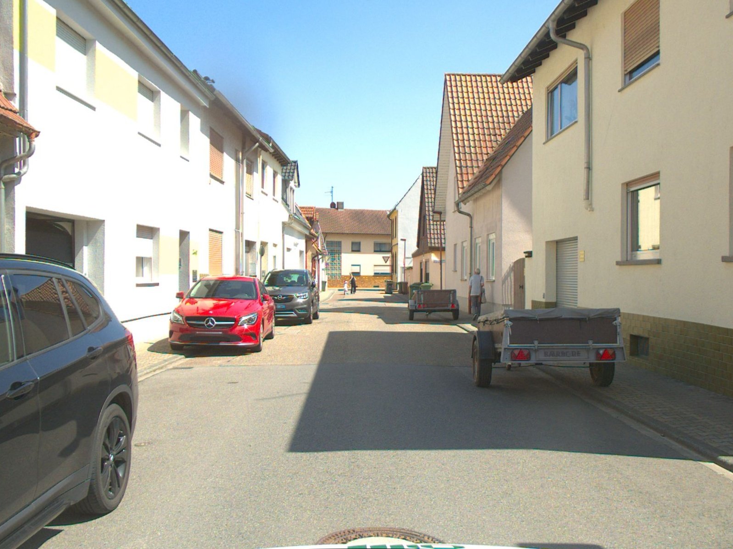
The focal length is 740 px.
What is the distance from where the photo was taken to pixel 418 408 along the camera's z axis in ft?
27.4

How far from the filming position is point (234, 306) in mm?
14221

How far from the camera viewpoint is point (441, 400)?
349 inches

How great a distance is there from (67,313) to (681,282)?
862 cm

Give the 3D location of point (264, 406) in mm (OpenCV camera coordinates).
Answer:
(-1177, 1441, 8493)

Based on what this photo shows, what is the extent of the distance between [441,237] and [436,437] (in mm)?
28647

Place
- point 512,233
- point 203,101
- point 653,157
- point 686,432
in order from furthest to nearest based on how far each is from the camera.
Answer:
1. point 512,233
2. point 203,101
3. point 653,157
4. point 686,432

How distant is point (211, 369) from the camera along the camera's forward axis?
38.9 ft

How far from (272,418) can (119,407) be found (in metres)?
3.02

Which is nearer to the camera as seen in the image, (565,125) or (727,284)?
(727,284)

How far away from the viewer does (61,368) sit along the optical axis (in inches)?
155

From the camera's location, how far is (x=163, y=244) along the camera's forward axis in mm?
16646

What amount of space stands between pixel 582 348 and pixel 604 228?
499cm

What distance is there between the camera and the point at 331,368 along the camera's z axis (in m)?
11.9

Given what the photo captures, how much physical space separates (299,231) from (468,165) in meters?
16.6

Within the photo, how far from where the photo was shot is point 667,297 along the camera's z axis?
35.3 ft

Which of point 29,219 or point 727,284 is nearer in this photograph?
point 727,284

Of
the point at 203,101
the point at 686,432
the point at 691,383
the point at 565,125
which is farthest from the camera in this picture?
the point at 203,101

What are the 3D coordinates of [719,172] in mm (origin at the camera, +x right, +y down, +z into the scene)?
(4408, -1210, 9223)

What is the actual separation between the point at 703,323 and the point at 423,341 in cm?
753

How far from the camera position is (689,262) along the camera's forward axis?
10089 millimetres

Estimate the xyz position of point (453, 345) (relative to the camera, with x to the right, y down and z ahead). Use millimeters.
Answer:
(1869, 1443, 15865)
